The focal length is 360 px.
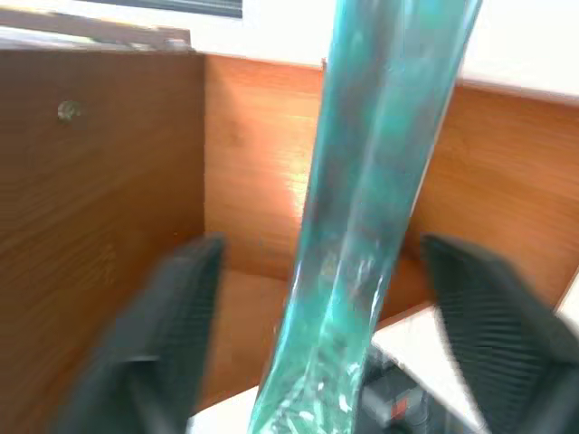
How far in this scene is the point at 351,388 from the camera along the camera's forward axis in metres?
0.11

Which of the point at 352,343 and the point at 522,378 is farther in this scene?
the point at 352,343

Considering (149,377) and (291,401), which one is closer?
(149,377)

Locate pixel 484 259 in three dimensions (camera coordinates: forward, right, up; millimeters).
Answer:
(79, 43, -9)

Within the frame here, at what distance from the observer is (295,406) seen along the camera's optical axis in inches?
4.48

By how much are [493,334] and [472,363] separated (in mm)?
10

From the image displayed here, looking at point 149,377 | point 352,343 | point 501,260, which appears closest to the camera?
point 149,377

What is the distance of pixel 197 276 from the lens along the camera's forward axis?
75 mm

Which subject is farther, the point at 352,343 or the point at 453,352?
the point at 352,343

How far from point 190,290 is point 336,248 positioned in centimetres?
3.9

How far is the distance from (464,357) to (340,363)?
0.132ft

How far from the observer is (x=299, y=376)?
0.11 metres

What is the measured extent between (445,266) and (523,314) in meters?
0.03

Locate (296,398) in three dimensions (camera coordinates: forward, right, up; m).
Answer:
(0.113, 0.002, -0.058)

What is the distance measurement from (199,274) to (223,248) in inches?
0.77

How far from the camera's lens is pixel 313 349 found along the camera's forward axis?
0.11 m

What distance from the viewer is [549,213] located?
0.23m

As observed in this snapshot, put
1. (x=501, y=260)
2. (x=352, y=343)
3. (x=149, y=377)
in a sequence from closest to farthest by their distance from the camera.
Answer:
(x=149, y=377) < (x=501, y=260) < (x=352, y=343)

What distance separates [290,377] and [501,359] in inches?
2.50

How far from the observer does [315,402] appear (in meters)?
0.11

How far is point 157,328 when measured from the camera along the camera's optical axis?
0.199ft

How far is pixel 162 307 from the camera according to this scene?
0.07 m

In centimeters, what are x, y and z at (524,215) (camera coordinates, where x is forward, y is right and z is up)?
(24.2, 16.0, 0.3)
